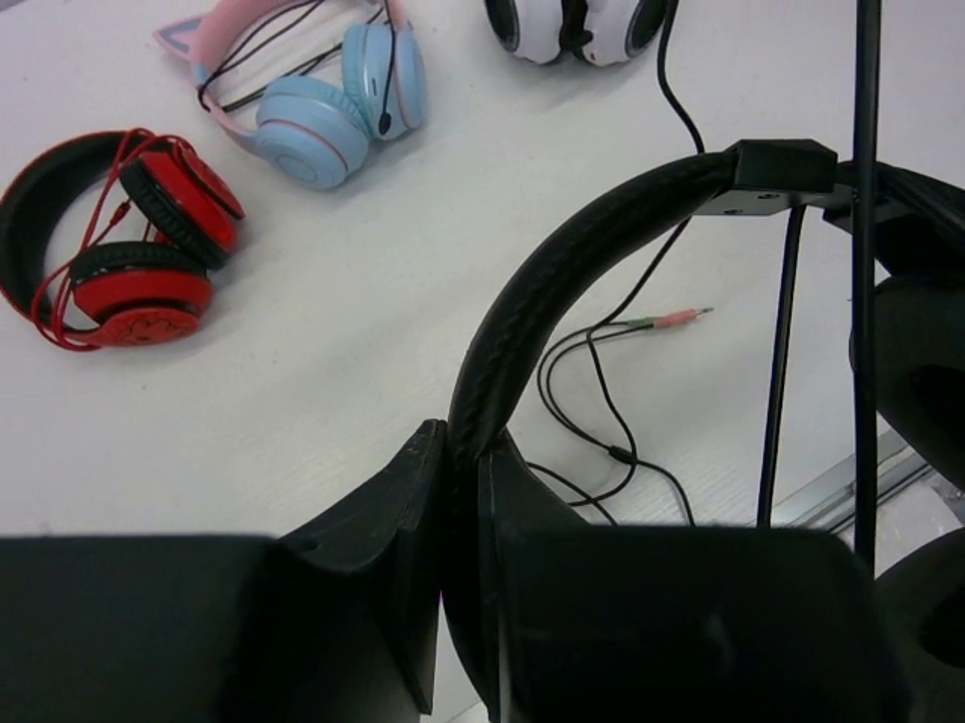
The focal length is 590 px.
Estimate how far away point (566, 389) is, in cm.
45.0
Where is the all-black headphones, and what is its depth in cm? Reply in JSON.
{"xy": [762, 176], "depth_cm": 11.8}
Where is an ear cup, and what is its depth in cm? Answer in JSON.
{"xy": [312, 134], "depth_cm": 41.2}
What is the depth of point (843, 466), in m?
0.439
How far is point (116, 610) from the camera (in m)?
0.032
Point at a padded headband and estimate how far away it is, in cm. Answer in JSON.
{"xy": [45, 189], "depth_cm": 45.2}
